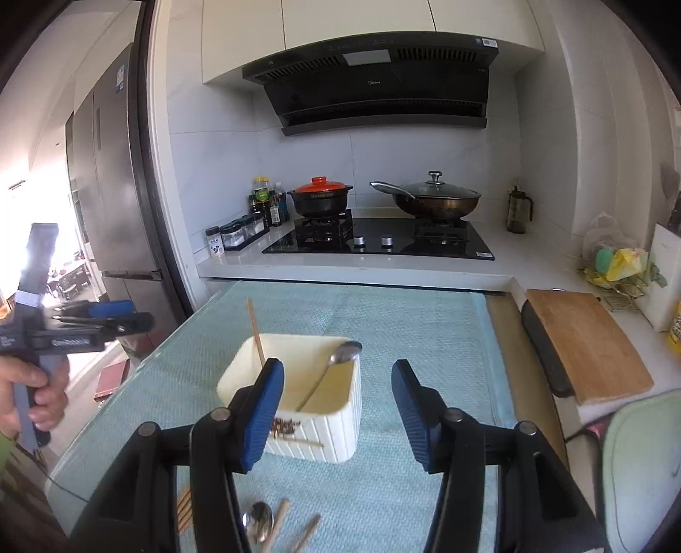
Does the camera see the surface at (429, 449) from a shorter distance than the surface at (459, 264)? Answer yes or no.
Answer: yes
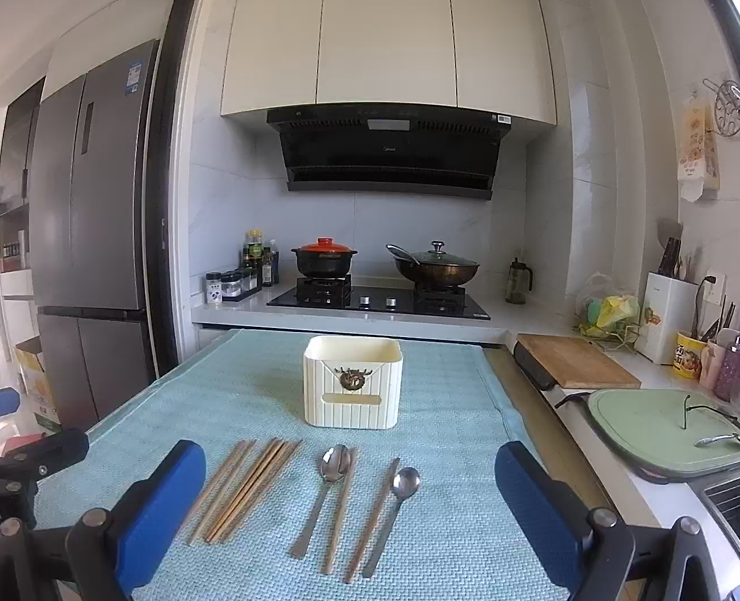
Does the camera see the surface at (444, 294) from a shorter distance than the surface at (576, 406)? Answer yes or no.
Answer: no
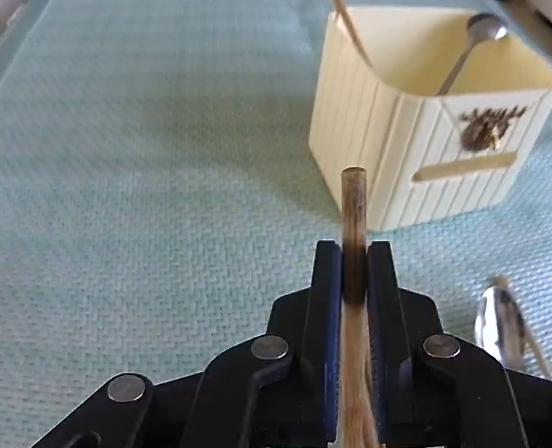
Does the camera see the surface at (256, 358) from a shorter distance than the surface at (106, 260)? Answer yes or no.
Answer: yes
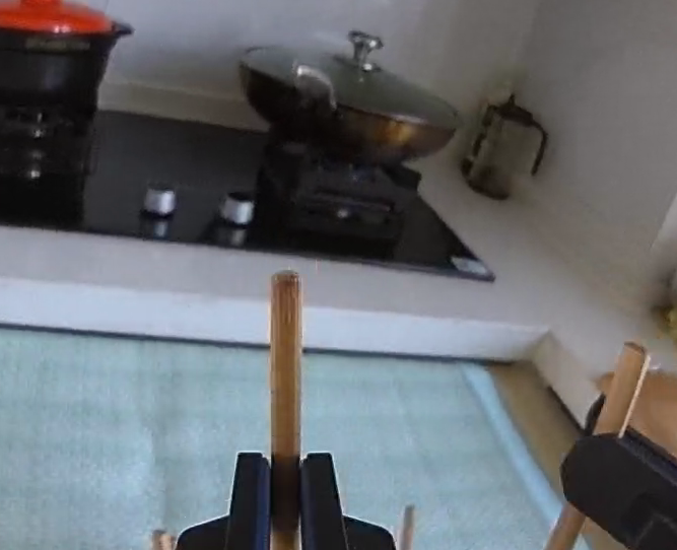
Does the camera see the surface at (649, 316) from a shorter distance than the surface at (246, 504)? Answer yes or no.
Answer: no
